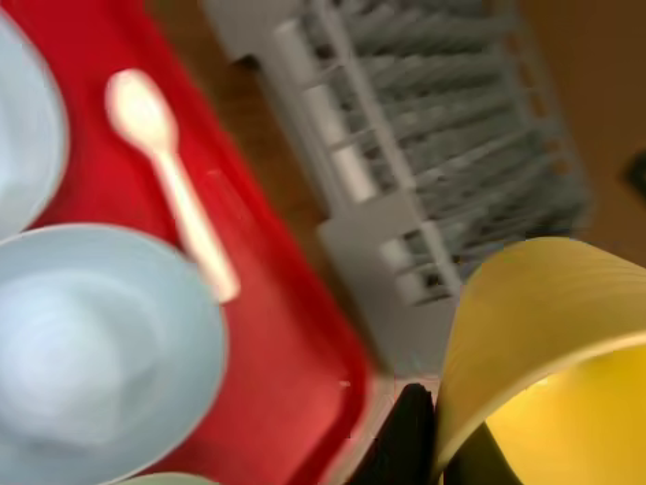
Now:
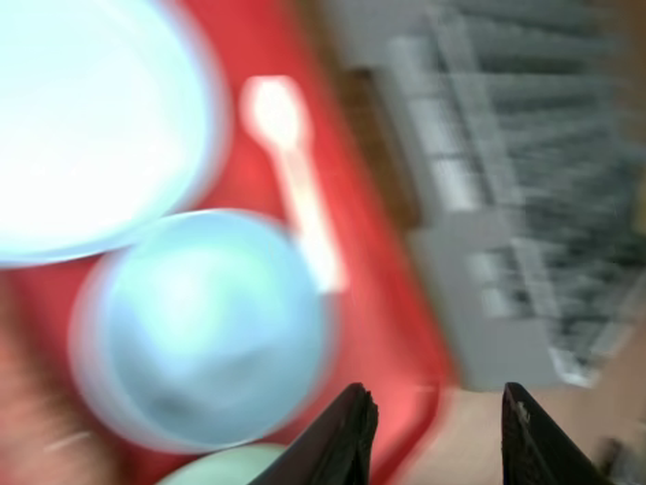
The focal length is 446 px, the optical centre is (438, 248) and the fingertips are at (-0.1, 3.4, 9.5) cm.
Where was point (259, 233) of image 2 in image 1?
[131, 246]
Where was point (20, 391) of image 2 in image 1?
out of view
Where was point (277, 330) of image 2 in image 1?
[168, 347]
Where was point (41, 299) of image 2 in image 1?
out of view
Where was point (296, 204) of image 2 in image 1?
[179, 209]
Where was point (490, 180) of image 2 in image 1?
[395, 166]
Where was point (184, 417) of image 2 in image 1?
[61, 457]
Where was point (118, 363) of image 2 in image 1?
out of view
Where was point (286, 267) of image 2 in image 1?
[171, 280]
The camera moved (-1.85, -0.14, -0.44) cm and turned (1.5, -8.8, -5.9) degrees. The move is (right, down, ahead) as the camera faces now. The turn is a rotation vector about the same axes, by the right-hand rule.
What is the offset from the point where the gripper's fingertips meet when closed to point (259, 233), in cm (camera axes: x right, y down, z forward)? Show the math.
In image 1: (131, 246)
Lens distortion: small
With the camera's turn undone = (131, 246) rotated by (-1.5, 8.8, 5.9) degrees = (224, 232)
Parallax in x = 224 − 259 = -35 px
Pixels from centre = 224 − 438 = -214 px
Depth = (focal length × move right − pixels from centre × move ahead) ÷ parallax = (446 × (-1.85) − (-214) × (-0.44)) ÷ (-35) = (-825.1 − 94.16) ÷ (-35) = -919.26 ÷ (-35) = 26.3 cm
Right of the camera = (x − centre x) × depth ÷ focal length = (259 − 438) × 26.3 ÷ 446 = -10.6 cm
Down from the camera = (y − centre y) × depth ÷ focal length = (233 − 248) × 26.3 ÷ 446 = -0.9 cm
Offset = (right, down, depth) − fingertips = (-10.6, -0.9, 26.3) − (-0.1, 3.4, 9.5) = (-10.5, -4.3, 16.8) cm
Would the fingertips close on that exact spot? no
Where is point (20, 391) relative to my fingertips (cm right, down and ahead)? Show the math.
In image 1: out of view, so can't triangulate
Estimated depth ≈ 20.0 cm
Right of the camera ≈ -19.0 cm
Down from the camera ≈ 6.5 cm
Offset = (right, down, depth) − fingertips = (-19.0, 6.5, 20.0) − (-0.1, 3.4, 9.5) = (-18.9, 3.1, 10.5) cm
Would the fingertips close on that exact spot? no
